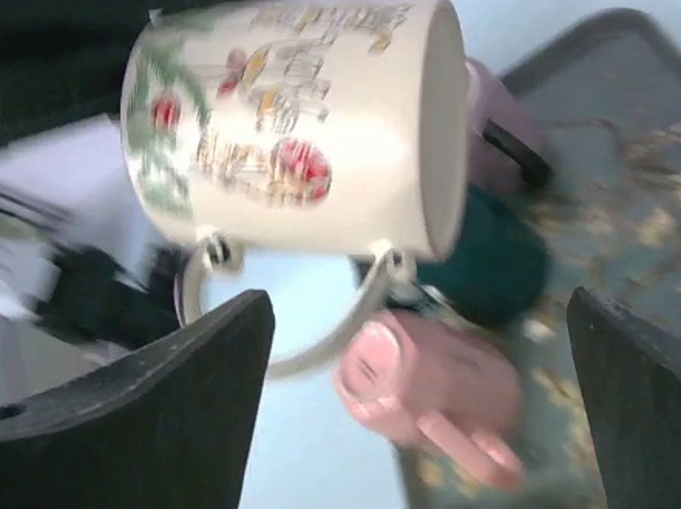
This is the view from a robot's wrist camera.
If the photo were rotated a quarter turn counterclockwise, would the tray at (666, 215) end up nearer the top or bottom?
top
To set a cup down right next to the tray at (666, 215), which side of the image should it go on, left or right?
right
